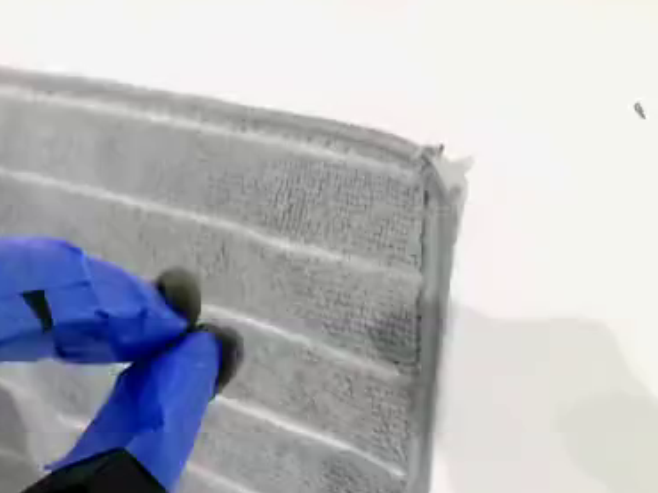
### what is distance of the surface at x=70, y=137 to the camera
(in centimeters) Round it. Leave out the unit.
24

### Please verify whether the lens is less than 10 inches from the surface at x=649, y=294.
Yes

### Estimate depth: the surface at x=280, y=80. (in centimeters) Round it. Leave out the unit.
20

